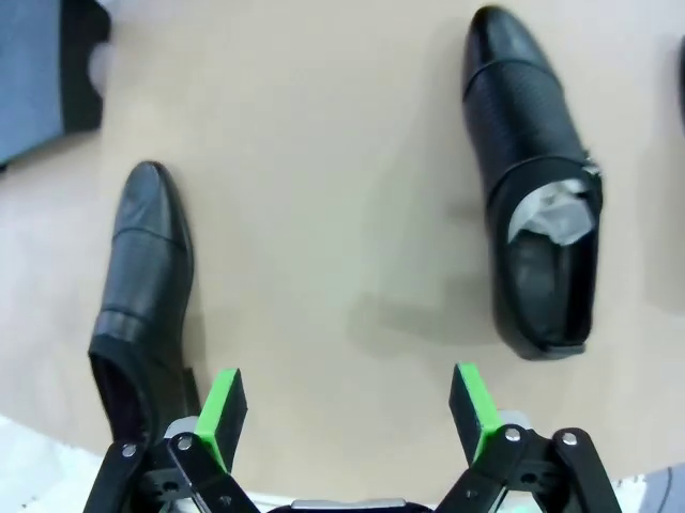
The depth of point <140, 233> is 30.5 cm.
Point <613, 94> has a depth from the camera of 26.0 cm.
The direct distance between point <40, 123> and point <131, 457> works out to 40.9 cm.
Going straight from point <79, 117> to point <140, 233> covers 17.3 cm.
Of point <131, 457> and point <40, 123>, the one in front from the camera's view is point <131, 457>.
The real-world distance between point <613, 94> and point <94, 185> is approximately 53.3 cm.
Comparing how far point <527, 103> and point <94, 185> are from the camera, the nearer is point <527, 103>.
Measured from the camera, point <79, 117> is 32.8 cm away.
